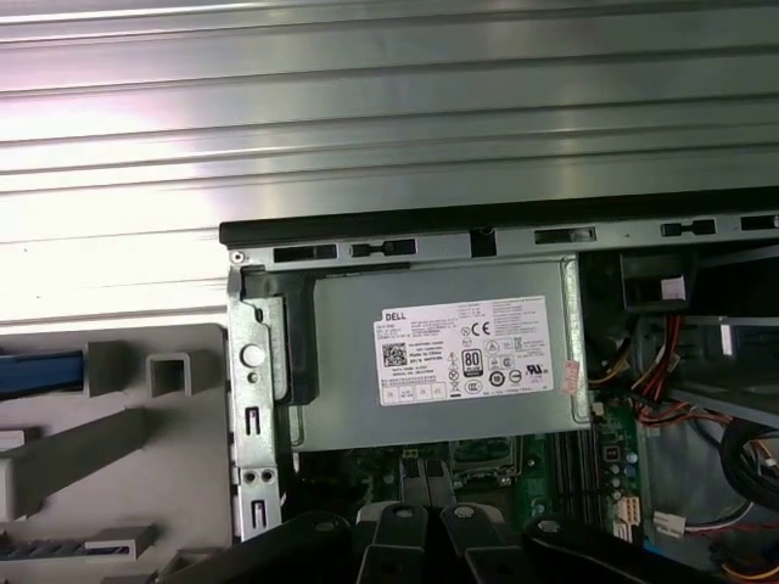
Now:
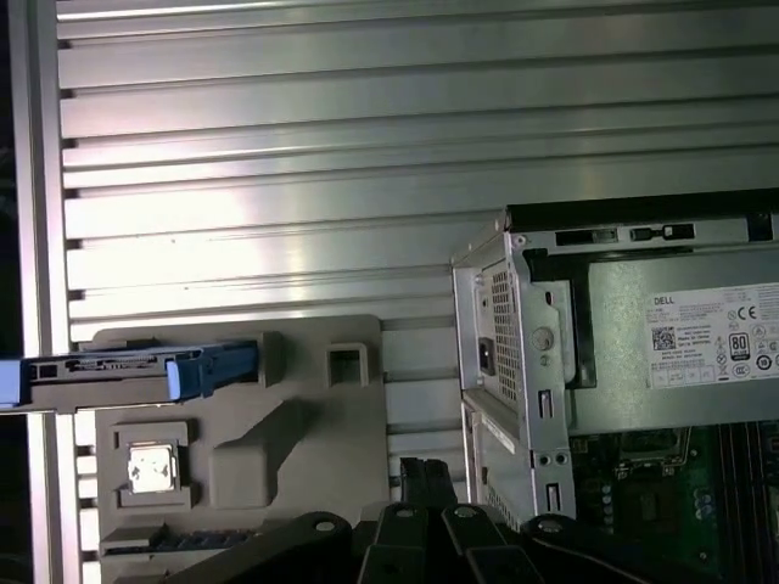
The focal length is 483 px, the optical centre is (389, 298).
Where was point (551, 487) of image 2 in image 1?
[257, 504]
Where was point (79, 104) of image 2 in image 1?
out of view
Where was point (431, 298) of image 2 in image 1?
hidden
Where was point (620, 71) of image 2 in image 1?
[469, 78]
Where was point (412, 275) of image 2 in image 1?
hidden
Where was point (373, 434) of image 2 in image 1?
[215, 443]
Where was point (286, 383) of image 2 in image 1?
[131, 391]
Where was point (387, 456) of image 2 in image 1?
[230, 465]
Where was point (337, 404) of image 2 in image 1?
[180, 412]
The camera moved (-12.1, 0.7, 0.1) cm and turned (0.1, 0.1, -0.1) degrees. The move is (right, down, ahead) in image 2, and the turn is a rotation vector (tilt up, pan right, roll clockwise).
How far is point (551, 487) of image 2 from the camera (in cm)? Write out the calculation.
Same point in image 1: (257, 504)
Lens distortion: small
Corrected for the turn = (257, 504) rotated by (-0.1, -0.1, 0.1) degrees = (256, 505)
Disparity in x = 256 - 551 = -295 px
Pixels from centre = 256 - 389 = -133 px
Depth = (focal length * move right - pixels from centre * move ahead) / disparity = (483 * (-12.1) - (-133) * 0.1) / (-295) = (-5844.3 - (-13.3)) / (-295) = -5831 / (-295) = 19.8 cm
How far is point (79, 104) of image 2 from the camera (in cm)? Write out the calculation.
Same point in image 1: out of view, so can't triangulate
Estimated depth ~ 37.4 cm
